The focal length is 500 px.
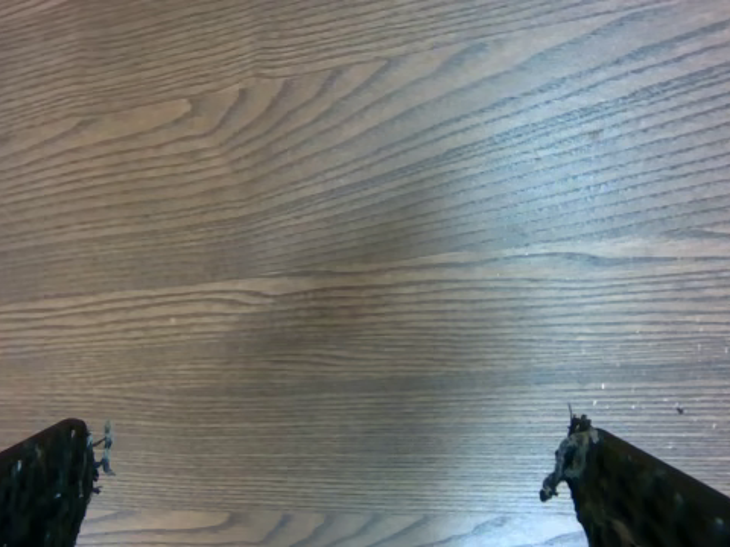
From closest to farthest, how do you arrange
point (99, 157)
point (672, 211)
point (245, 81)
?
point (672, 211) → point (245, 81) → point (99, 157)

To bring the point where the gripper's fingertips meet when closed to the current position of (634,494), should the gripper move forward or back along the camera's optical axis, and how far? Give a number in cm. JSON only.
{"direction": "back", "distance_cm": 1.7}

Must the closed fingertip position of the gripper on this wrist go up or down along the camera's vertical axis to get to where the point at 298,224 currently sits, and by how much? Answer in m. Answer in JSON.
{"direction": "up", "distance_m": 0.065}

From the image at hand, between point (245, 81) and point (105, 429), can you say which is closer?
point (245, 81)

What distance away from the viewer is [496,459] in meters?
0.304

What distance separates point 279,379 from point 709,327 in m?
0.252

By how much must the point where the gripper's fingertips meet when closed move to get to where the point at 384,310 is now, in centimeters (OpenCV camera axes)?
(1.7, -1.1, 21.3)

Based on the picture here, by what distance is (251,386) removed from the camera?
0.327 metres

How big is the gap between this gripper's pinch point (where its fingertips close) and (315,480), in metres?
0.254

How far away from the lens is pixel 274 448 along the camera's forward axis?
328 mm

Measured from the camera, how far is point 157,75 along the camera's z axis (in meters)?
0.320

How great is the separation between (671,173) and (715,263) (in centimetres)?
5.4

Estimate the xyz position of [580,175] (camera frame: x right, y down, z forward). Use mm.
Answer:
(120, -55, 283)

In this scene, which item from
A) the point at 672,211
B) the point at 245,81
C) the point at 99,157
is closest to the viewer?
the point at 672,211

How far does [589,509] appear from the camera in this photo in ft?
0.300

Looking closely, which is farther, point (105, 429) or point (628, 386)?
point (105, 429)

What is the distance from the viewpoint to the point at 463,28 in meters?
0.287

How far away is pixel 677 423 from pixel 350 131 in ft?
0.827

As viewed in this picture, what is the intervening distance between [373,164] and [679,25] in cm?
17.7

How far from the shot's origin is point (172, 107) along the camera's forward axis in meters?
0.320

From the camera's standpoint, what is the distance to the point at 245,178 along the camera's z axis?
1.036ft

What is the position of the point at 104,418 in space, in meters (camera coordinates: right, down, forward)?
(-0.191, 0.106, 0.350)

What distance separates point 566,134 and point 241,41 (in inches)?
8.08

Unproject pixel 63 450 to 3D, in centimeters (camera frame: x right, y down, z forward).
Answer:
(-5.3, 3.1, 8.3)

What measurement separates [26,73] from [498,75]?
32.3cm

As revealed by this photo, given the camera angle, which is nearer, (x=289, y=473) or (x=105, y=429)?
(x=289, y=473)

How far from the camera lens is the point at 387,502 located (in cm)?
31.8
